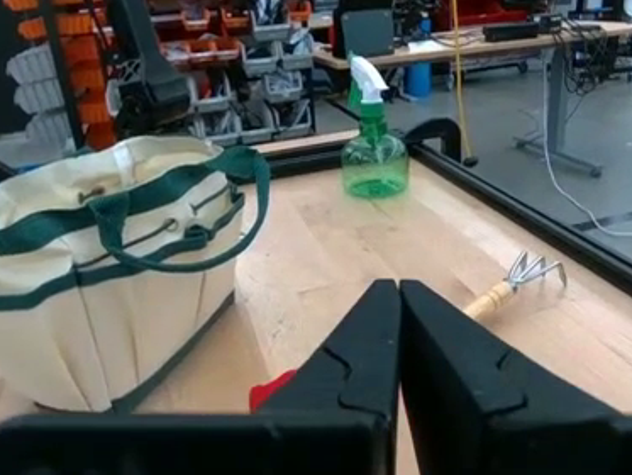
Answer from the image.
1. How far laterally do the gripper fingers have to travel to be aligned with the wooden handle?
10.6 cm right
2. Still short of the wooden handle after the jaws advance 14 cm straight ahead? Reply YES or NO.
YES
